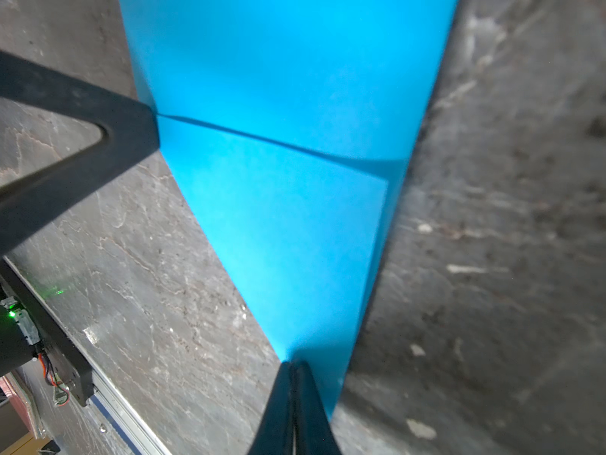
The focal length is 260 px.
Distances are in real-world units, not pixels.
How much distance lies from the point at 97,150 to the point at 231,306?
68mm

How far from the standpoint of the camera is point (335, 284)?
0.075 m

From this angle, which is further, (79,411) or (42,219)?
(79,411)

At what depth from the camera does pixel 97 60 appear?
0.321 ft

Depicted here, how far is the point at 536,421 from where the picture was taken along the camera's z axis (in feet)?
0.203

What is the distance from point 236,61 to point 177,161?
0.135 feet

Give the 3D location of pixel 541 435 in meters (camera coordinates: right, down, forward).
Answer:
(0.057, 0.047, 0.062)

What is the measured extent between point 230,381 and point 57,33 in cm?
16.4

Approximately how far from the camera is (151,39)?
8.0 cm

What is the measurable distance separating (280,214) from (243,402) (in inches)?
3.84

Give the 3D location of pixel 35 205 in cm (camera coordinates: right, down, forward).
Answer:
(-7.3, -0.6, 6.8)

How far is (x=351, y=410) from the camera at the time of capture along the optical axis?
0.090 m

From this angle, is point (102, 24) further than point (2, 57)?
Yes

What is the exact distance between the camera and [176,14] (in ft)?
0.237

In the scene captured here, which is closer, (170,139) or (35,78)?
(35,78)

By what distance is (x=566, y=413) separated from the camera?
0.192 feet

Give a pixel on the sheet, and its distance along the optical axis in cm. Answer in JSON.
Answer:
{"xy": [286, 197], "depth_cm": 7.3}

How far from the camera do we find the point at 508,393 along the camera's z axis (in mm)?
63
